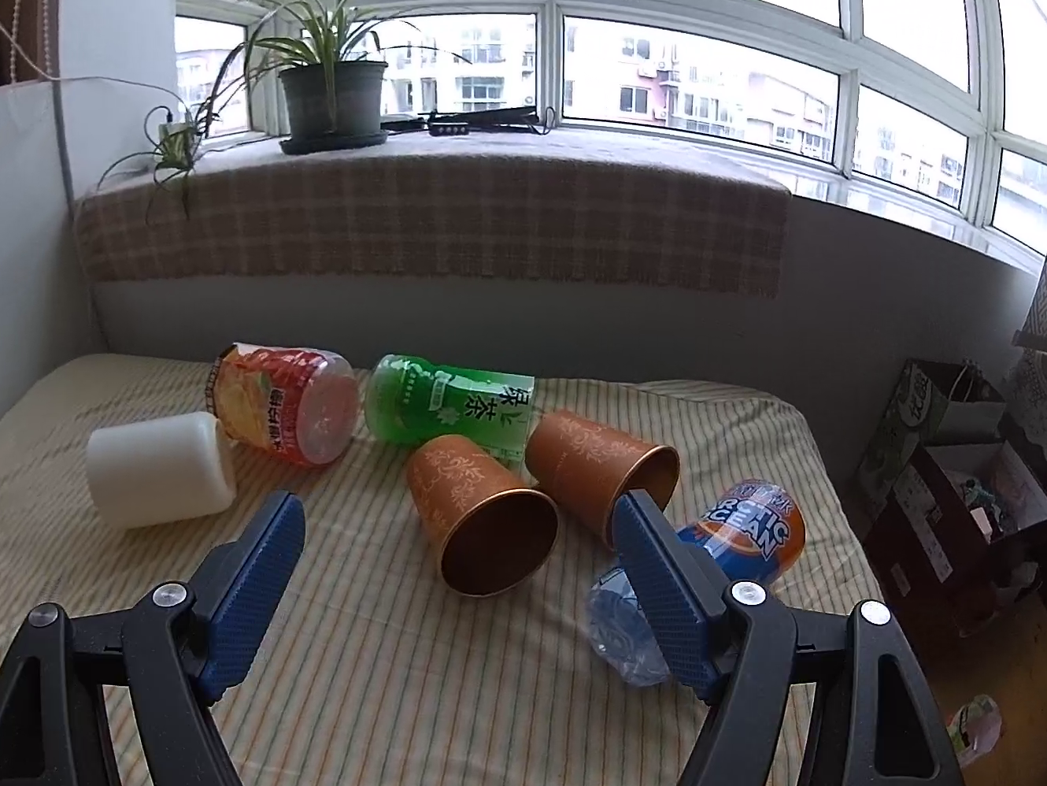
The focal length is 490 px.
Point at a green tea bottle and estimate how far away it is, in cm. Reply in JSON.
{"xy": [449, 409], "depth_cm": 33.6}
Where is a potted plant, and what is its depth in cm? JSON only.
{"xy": [331, 87], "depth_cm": 51.0}
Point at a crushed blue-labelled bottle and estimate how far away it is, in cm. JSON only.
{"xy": [749, 531], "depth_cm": 20.8}
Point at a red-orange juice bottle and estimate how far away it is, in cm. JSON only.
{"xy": [286, 409], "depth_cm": 30.4}
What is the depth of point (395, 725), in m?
0.187
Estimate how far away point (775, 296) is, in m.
0.469
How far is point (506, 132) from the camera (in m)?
0.746
